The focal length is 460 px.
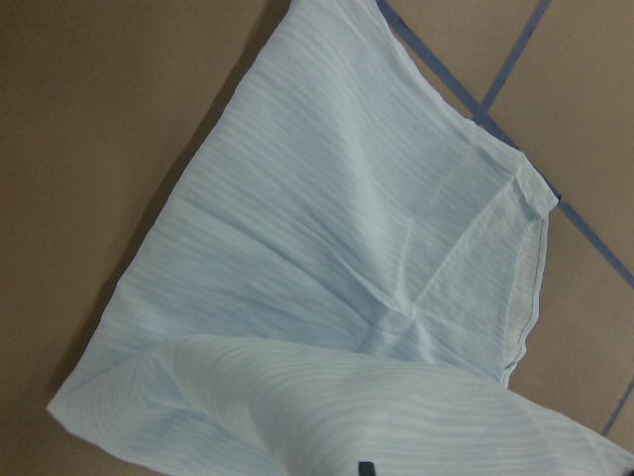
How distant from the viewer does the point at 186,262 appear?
0.890ft

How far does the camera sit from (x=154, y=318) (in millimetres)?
269

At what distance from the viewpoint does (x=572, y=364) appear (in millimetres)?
469

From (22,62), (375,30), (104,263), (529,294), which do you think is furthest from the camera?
(529,294)

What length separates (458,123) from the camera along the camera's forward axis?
34.4 centimetres

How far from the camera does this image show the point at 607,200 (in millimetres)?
444

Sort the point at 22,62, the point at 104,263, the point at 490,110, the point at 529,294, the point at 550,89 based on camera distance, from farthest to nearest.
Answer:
1. the point at 529,294
2. the point at 550,89
3. the point at 490,110
4. the point at 104,263
5. the point at 22,62

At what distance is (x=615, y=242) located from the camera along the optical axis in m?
0.461

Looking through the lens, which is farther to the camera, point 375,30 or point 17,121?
point 375,30

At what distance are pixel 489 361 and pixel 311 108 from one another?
0.266 metres

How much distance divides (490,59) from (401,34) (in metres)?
0.085

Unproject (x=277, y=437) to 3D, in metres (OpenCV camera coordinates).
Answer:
(-0.017, 0.085, 0.198)

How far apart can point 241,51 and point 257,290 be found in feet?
0.473

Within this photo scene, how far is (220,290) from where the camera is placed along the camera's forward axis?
0.922 feet

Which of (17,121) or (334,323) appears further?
(334,323)

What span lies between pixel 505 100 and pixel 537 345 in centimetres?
23.0

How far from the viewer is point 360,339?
1.076 feet

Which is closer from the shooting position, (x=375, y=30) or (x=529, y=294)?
(x=375, y=30)

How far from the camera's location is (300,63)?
282 mm

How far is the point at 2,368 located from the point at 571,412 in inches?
20.10

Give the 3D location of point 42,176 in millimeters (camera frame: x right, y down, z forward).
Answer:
(-145, -34, 242)

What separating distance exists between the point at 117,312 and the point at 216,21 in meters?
0.176

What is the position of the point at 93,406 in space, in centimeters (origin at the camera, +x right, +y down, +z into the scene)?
(-12.6, 9.3, 25.9)
